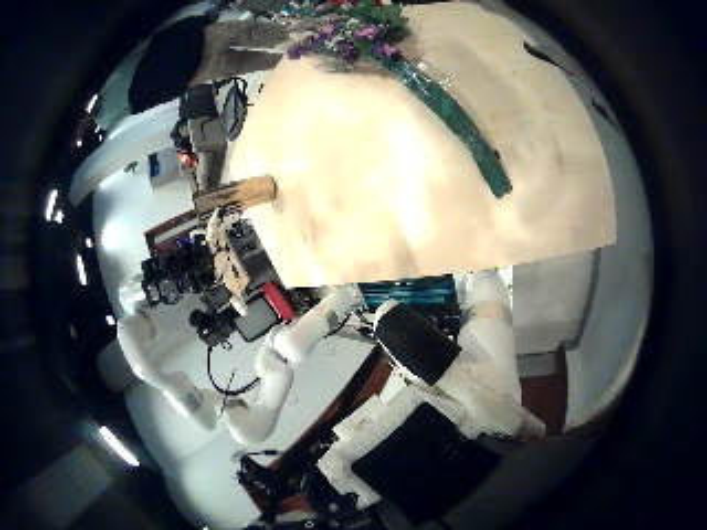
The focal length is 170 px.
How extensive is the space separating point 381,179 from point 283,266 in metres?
0.625

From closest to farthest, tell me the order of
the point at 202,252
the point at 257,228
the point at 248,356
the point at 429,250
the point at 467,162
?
1. the point at 467,162
2. the point at 202,252
3. the point at 429,250
4. the point at 257,228
5. the point at 248,356

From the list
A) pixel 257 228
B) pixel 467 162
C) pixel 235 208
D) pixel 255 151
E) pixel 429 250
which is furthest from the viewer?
pixel 257 228

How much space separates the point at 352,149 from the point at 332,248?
288 mm

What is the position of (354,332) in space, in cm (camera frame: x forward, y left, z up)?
(220.4, -9.3, -100.5)

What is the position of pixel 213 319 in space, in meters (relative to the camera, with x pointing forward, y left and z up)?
(0.234, 0.240, -0.105)

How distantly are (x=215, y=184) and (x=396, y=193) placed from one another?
3.071 metres

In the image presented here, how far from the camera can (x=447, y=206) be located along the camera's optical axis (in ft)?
0.896

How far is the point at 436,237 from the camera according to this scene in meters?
0.313

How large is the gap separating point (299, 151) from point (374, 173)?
0.245 metres

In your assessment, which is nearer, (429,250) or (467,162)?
(467,162)

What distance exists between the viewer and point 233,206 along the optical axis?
0.425 meters

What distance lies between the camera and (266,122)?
0.417m

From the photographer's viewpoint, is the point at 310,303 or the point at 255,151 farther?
the point at 310,303

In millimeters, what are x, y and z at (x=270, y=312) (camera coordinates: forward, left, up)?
(1972, 1000, -673)

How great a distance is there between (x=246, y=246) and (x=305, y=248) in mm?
2151

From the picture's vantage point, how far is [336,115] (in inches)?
11.84

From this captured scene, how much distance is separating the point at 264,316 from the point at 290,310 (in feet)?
1.168

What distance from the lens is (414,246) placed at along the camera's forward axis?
35.0cm

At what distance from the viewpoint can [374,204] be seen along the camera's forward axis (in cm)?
36.5

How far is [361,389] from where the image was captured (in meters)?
1.471

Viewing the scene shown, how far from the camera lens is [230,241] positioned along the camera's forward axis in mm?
1235
